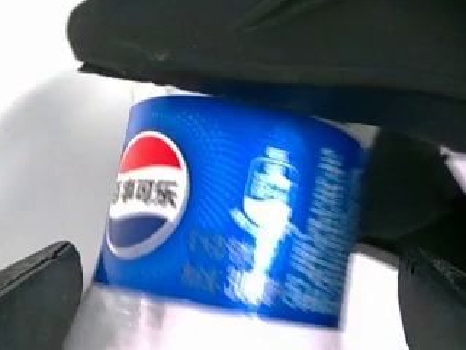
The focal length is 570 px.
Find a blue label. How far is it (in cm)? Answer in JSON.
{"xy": [234, 215], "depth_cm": 10.4}
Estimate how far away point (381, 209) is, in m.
0.16
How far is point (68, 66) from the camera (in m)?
0.31
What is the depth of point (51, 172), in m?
0.32
